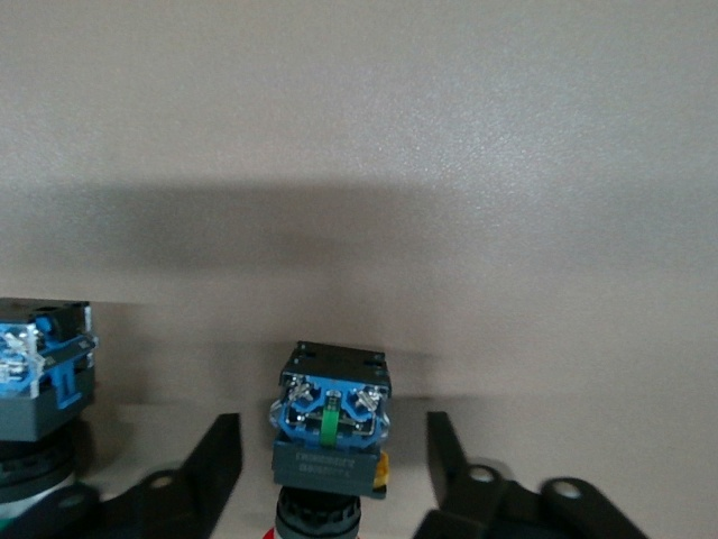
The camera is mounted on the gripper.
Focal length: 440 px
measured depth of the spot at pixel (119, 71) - 14.0 centimeters
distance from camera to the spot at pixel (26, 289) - 15.4 centimeters
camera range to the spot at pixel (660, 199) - 14.5 centimeters
